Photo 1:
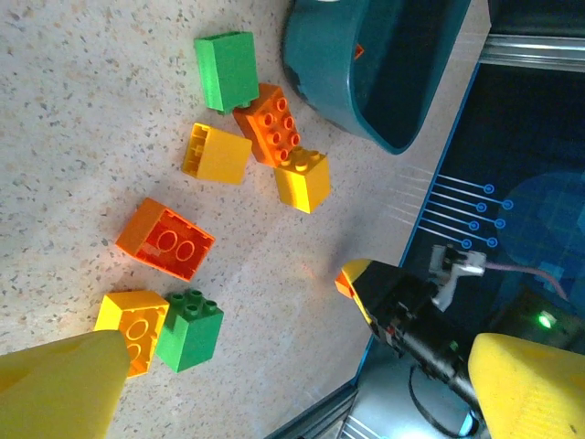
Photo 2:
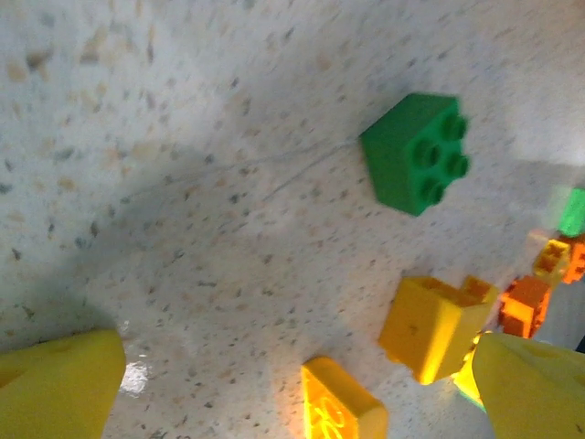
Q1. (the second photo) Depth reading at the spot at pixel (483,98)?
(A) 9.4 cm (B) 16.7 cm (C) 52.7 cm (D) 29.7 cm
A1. (B)

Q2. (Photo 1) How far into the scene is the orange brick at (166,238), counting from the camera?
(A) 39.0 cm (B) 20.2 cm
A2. (B)

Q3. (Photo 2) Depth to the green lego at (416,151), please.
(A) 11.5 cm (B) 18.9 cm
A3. (A)

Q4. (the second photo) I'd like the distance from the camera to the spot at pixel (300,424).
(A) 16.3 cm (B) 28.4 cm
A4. (A)

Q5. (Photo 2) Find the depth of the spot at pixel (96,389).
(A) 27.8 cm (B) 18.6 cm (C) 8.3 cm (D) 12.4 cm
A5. (C)

